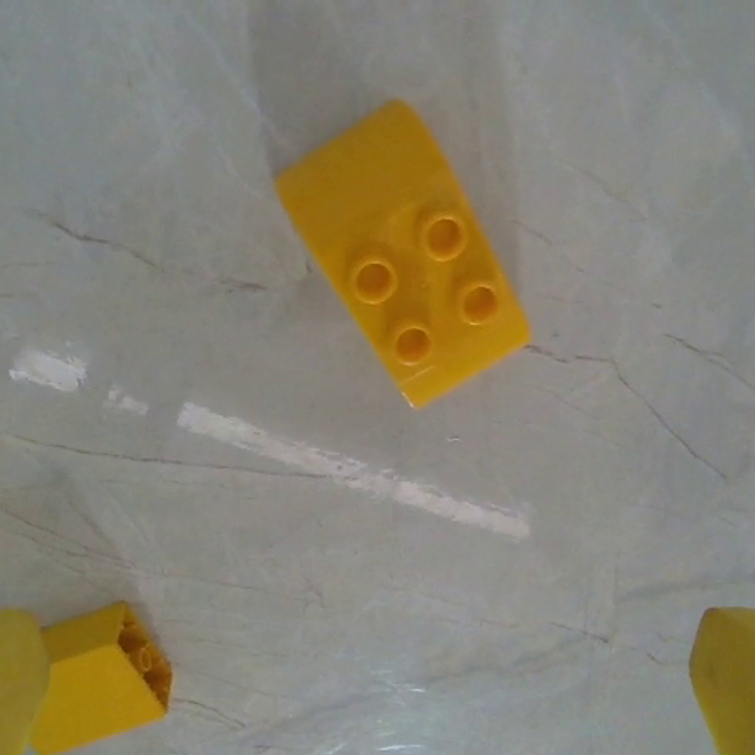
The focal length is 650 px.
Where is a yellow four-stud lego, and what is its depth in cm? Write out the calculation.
Location: (407, 271)
Edge pixels: (337, 137), (478, 371)
Span in the image = sqrt((478 - 337)**2 + (371 - 137)**2) = 273 px
Physical span ~ 6.0 cm
Depth = focal length * physical span / span in the image = 650 * 6.0 / 273 = 14.3 cm
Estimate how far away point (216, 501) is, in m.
0.17
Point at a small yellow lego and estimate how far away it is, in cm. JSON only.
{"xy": [99, 676], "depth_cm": 17.1}
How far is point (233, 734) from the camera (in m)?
0.21
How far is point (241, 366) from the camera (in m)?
0.15
